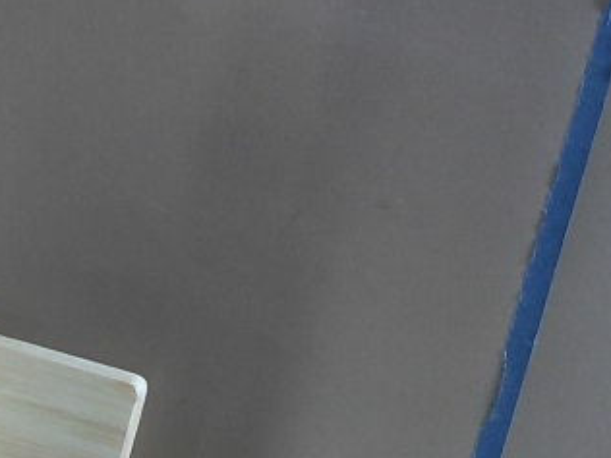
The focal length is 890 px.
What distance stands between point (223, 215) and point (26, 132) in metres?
0.08

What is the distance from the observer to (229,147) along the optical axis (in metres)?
0.34

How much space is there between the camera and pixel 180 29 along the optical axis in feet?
1.10

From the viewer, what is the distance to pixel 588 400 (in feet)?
1.09

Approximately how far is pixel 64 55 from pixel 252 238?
0.327ft

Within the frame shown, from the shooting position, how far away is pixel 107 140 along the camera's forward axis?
0.34 meters

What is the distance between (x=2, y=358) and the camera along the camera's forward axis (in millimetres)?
330

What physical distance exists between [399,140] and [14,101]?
0.481 feet

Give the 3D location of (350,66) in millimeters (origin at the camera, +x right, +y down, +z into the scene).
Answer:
(17, -61, 334)

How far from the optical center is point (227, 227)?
33.7cm

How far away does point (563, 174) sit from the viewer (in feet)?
1.09

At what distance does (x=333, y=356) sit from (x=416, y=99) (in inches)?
3.99

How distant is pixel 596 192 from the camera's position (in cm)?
33.1

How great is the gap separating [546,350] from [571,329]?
12mm

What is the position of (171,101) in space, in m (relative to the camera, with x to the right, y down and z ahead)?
(-0.051, -0.048, 0.338)

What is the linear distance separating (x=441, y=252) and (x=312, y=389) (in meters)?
0.07

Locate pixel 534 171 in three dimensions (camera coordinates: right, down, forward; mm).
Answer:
(85, -22, 332)

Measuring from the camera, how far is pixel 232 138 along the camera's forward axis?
33.7 centimetres
